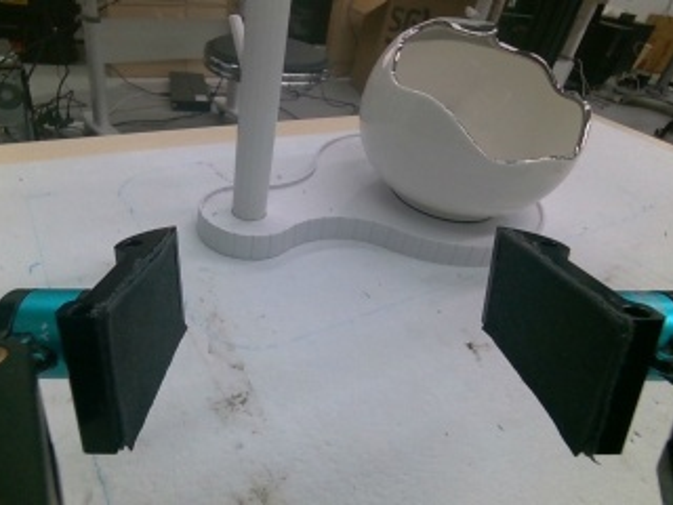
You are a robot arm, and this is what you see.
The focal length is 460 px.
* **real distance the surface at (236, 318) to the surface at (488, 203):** 15.5 cm
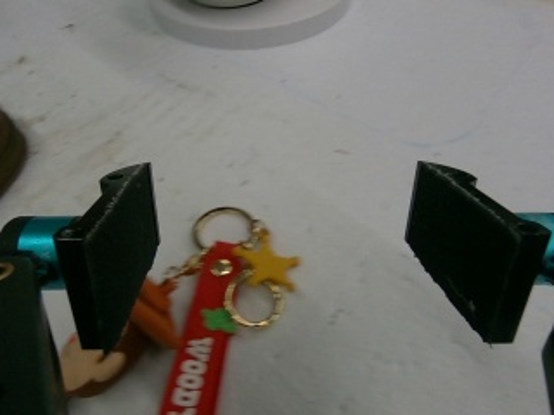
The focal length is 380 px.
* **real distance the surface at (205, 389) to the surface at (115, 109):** 17.6 cm
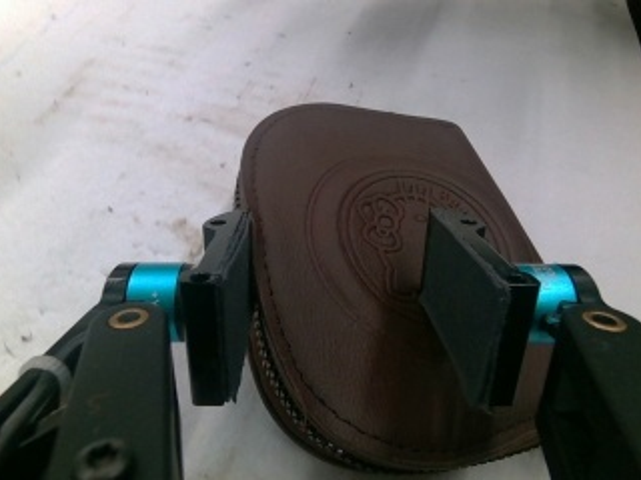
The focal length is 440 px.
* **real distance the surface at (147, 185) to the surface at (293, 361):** 9.6 cm
